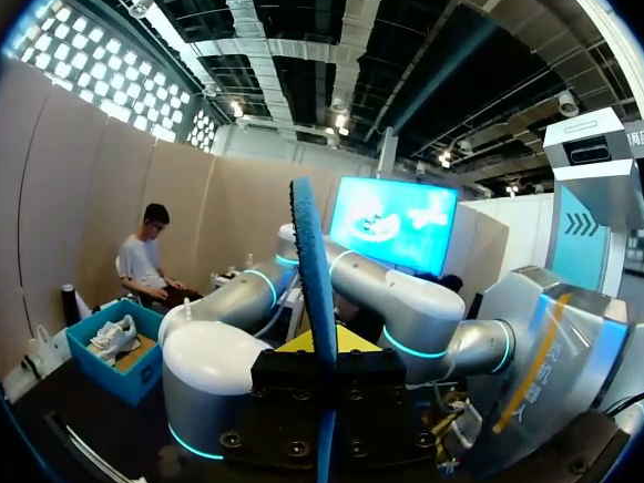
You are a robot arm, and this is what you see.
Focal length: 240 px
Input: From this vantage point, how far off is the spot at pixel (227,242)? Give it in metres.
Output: 2.52 m
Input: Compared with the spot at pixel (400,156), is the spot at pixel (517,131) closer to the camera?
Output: yep
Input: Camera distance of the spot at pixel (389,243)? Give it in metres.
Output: 1.78 m
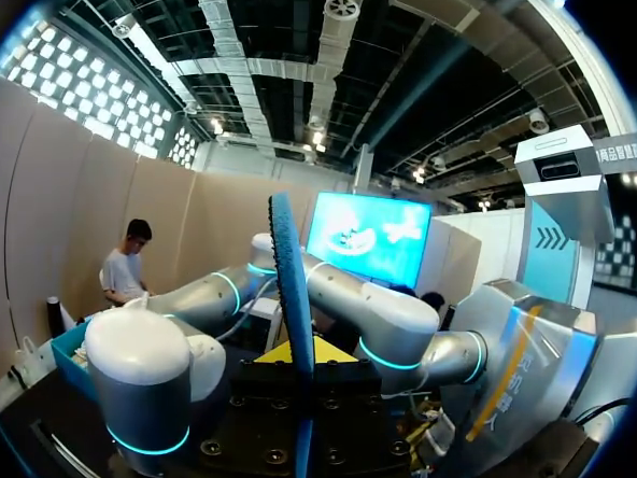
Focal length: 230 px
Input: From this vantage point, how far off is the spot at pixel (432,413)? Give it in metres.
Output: 1.51 m
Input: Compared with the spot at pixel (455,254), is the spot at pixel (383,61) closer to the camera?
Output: nope
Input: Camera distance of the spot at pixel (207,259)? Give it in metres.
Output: 2.42 m
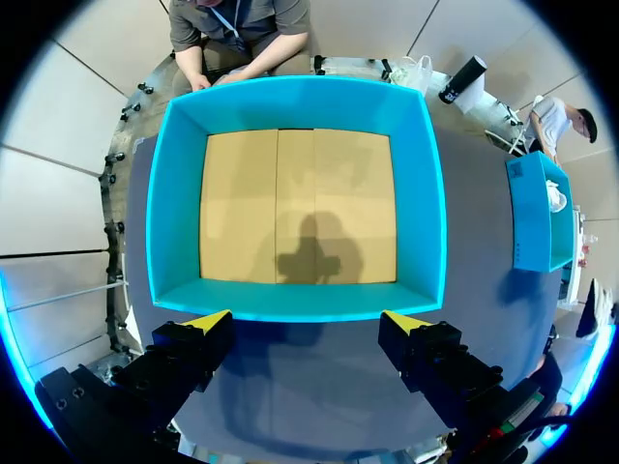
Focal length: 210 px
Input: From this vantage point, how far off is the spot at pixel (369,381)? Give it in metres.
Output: 0.34 m
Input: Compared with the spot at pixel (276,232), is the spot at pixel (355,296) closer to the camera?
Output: yep
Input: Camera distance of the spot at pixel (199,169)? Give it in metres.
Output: 0.33 m
